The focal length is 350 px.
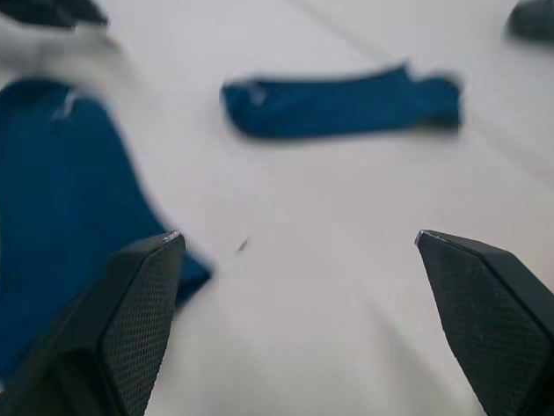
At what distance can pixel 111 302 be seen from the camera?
0.063 metres

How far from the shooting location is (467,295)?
0.078m

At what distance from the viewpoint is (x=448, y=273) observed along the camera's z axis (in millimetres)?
87

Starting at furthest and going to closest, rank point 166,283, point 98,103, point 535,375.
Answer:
point 98,103, point 166,283, point 535,375

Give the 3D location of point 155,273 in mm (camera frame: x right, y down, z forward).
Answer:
(-28, 15, 79)

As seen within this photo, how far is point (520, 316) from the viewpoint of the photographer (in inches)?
2.40

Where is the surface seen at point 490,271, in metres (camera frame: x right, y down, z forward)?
(0.043, 0.013, 0.070)

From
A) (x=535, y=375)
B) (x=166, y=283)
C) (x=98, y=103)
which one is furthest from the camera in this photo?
(x=98, y=103)

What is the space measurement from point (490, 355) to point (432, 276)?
30 mm

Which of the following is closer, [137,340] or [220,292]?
[137,340]

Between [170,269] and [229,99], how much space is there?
0.220 m

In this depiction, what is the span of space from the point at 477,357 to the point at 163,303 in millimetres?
72

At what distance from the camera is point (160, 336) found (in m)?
0.082

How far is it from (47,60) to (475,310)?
361 mm

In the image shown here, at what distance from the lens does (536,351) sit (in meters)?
0.058

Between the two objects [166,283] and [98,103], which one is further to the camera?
[98,103]

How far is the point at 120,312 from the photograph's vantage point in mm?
62

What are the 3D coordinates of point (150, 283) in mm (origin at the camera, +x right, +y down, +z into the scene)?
(-28, 17, 76)

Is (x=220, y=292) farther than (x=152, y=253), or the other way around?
(x=220, y=292)

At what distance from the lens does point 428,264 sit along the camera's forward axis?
10.0 cm

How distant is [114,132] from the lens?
24.9 cm

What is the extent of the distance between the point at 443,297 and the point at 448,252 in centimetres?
1.3

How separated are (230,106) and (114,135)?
0.091m
